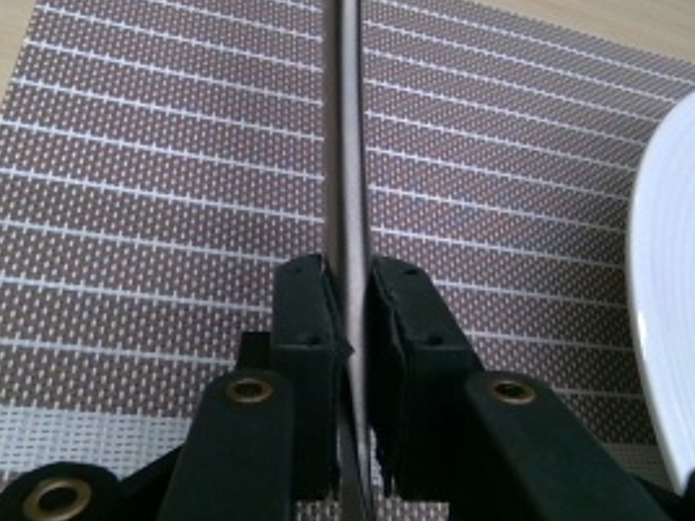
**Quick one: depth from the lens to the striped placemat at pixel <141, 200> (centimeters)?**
12.4 centimeters

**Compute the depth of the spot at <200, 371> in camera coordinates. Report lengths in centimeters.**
11.2 centimeters

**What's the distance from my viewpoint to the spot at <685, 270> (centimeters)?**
13.0 centimeters

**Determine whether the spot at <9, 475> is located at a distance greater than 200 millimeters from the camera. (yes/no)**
No

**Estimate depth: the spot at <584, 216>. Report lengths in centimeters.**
17.3 centimeters

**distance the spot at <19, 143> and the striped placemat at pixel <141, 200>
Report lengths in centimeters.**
3.0 centimeters

